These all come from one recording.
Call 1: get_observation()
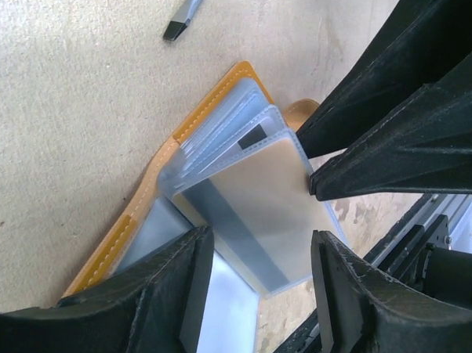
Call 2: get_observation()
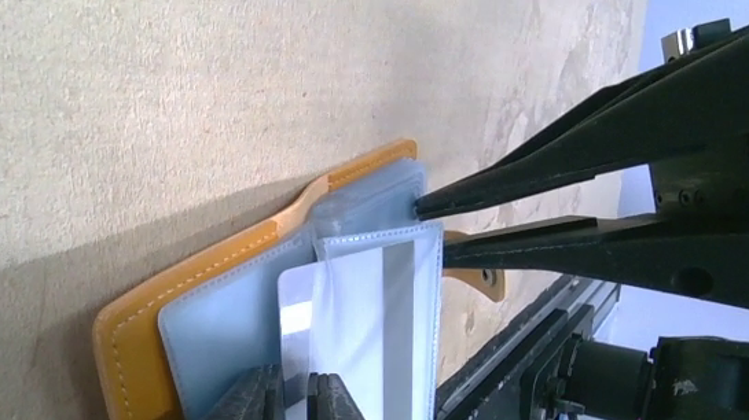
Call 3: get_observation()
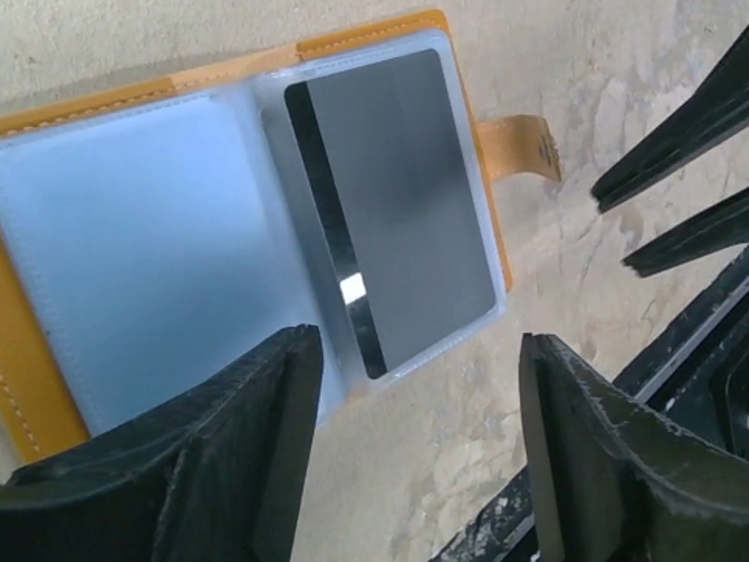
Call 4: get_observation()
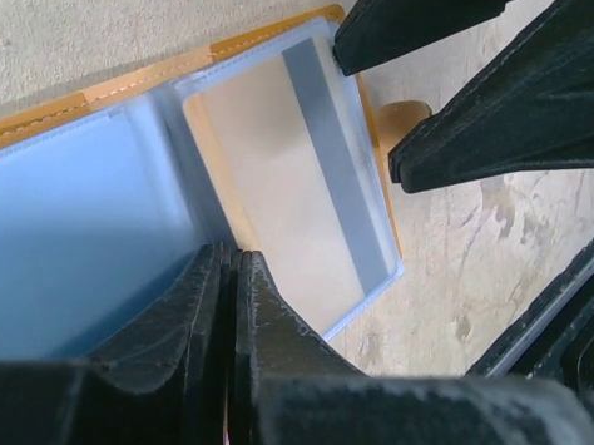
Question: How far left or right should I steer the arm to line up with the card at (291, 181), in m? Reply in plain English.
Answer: The lateral shift required before the jaws line up with the card at (291, 181) is 0.017 m to the right.

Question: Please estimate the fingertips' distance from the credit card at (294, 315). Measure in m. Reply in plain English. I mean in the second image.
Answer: Distance from the fingertips to the credit card at (294, 315): 0.017 m.

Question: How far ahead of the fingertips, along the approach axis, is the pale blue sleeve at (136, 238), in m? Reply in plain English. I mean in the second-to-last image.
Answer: For the fingertips to be even with the pale blue sleeve at (136, 238), the arm must advance 0.018 m.

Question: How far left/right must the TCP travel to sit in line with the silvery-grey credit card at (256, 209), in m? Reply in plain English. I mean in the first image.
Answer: The horizontal offset in the image from the tool tip to the silvery-grey credit card at (256, 209) is 0.002 m to the left.

